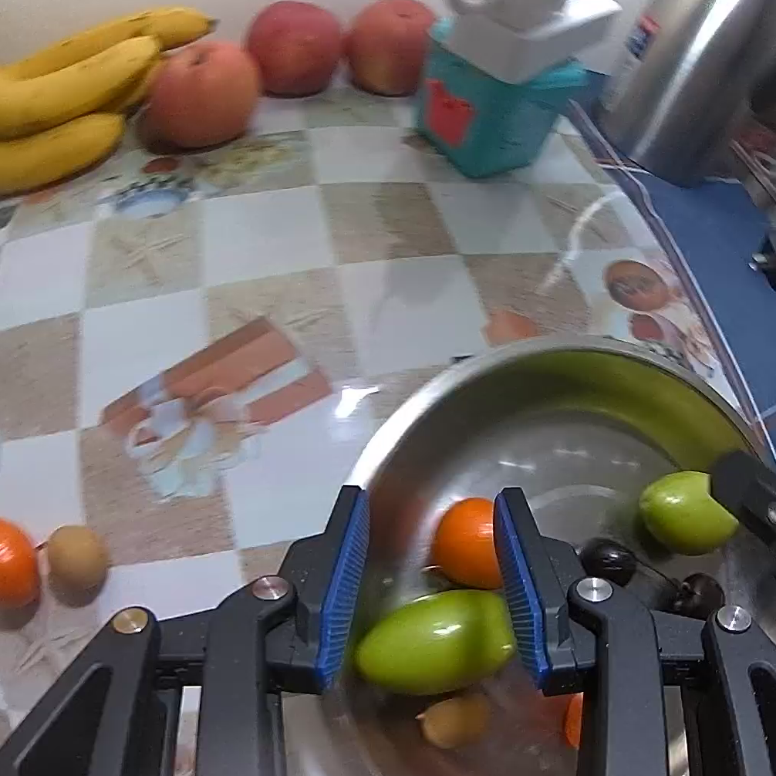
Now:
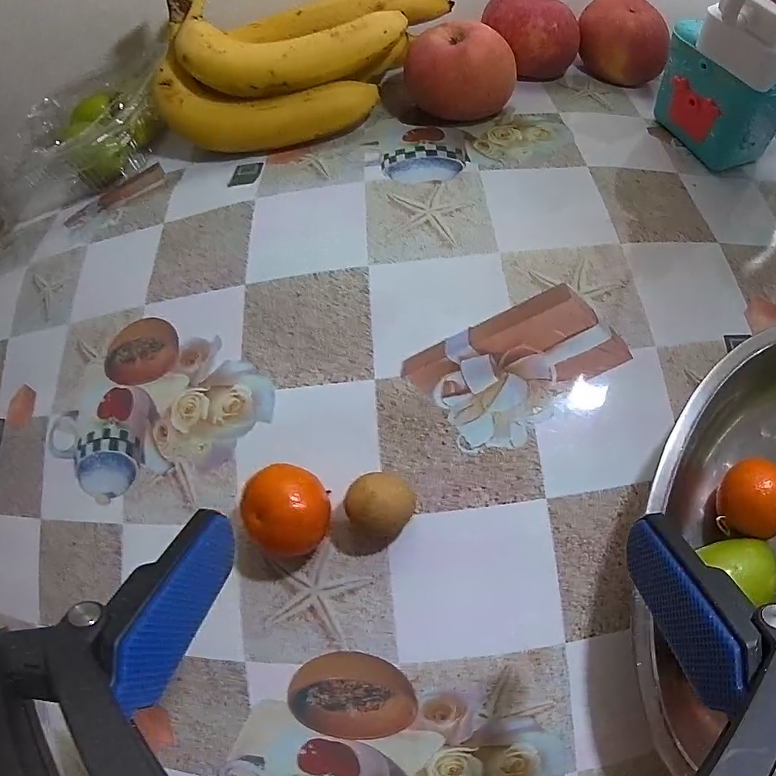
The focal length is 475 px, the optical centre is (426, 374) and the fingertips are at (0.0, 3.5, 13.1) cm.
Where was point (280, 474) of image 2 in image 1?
out of view
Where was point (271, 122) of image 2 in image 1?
[24, 162]
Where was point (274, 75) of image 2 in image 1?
[28, 114]
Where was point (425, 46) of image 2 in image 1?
[165, 72]
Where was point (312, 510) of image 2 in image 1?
[16, 562]
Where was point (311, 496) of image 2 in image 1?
[15, 549]
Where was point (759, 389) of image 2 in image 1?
[496, 413]
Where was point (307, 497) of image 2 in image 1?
[12, 549]
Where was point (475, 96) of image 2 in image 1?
[208, 121]
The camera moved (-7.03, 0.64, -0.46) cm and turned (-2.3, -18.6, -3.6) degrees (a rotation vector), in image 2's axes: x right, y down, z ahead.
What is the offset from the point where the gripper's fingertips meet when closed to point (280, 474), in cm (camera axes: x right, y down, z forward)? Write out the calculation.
Same point in image 1: out of view, so can't triangulate
Depth by eye ≈ 17.1 cm
Right of the camera ≈ -5.5 cm
Down from the camera ≈ 3.8 cm
From the fingertips = (right, down, depth) - fingertips = (-5.5, 3.8, 17.1) - (0.0, 3.5, 13.1) = (-5.5, 0.3, 4.0) cm
Between the fingers? no
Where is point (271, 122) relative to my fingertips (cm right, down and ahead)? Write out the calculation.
Same point in image 1: (24, 162)
Lens distortion: too large to triangulate
Depth by eye ≈ 26.2 cm
Right of the camera ≈ -9.9 cm
Down from the camera ≈ -16.2 cm
From the fingertips = (right, down, depth) - fingertips = (-9.9, -16.2, 26.2) - (0.0, 3.5, 13.1) = (-9.9, -19.7, 13.1) cm
Between the fingers? no
